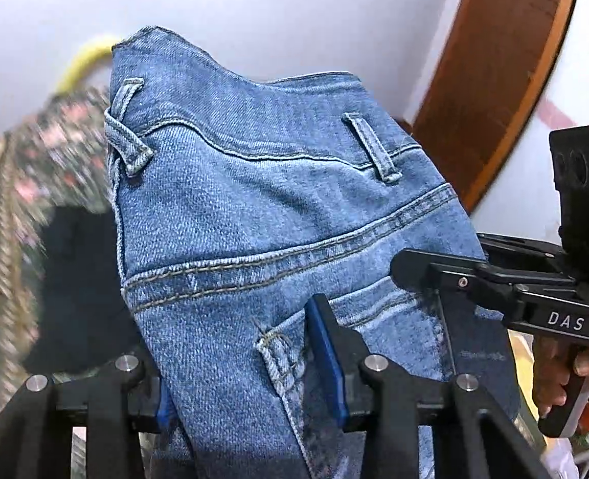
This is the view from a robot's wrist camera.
Is pixel (29, 202) more than 40 inches from where the picture was taken? (Y/N)
N

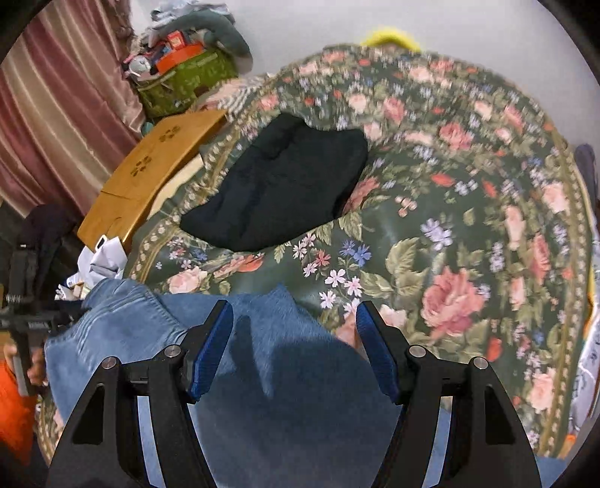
Is pixel (378, 155) more than 20 inches from where the picture was taken? (Y/N)
N

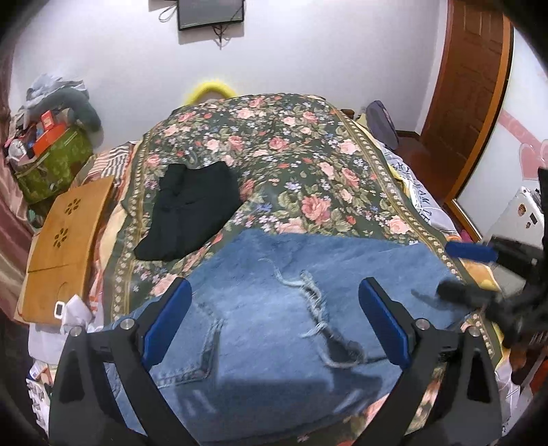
Is pixel (127, 313) more than 4.3 inches from where the picture was taken? (Y/N)
Y

